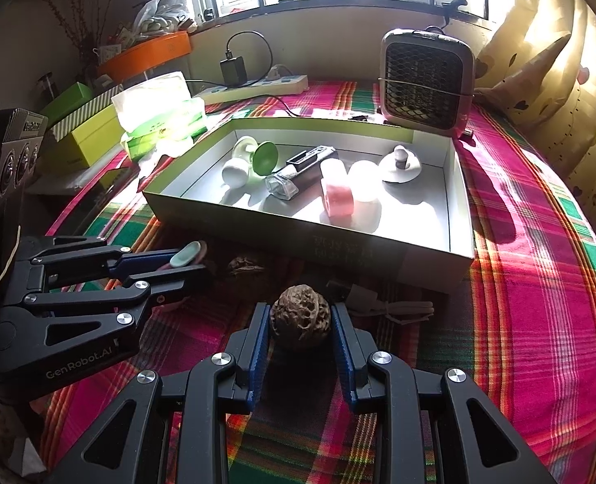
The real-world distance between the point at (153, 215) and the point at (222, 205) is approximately 12.0 cm.
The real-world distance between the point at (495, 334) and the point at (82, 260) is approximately 24.7 cm.
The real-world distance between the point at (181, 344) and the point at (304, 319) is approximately 8.2 cm.
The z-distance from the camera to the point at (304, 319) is 10.3 cm.
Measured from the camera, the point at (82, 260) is 10.7 cm away.
